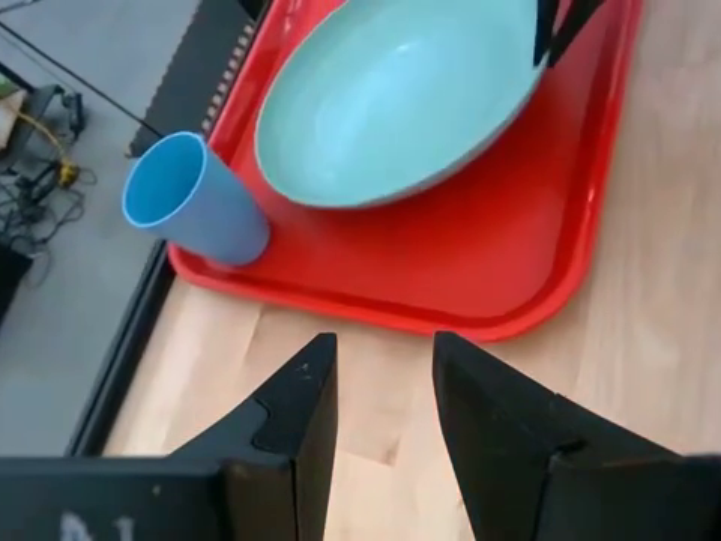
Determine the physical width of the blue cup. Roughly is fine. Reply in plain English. Approximately 7 centimetres.
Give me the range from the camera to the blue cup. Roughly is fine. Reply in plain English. Estimated at 32 centimetres.
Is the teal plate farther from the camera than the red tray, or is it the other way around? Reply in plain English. That's the teal plate.
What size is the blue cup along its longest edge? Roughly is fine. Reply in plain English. 11 centimetres.
